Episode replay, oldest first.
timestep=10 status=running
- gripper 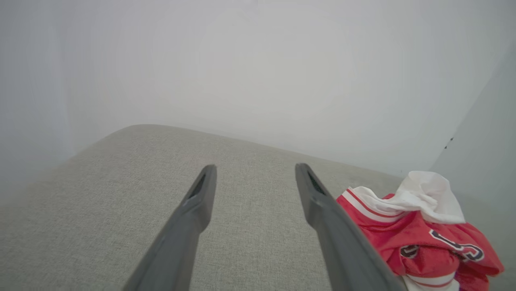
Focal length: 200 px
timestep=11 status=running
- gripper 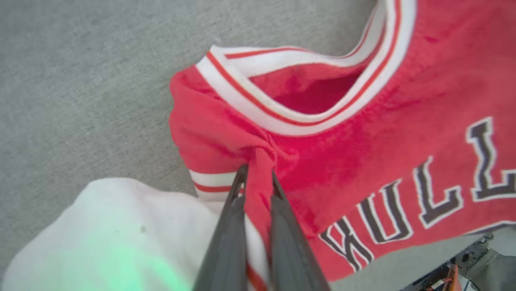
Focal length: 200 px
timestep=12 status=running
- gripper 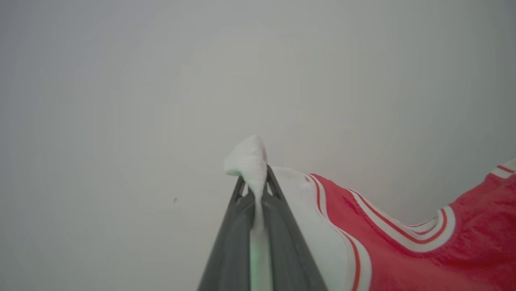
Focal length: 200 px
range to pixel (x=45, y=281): 26.5 centimetres
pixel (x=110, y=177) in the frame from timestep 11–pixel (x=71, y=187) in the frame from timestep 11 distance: 2.6 centimetres
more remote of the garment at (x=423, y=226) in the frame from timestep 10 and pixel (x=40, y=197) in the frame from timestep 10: Pixel (x=40, y=197) in the frame from timestep 10
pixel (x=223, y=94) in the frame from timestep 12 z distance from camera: 27.7 centimetres
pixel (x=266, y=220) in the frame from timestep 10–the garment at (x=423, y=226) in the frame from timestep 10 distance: 18.4 centimetres
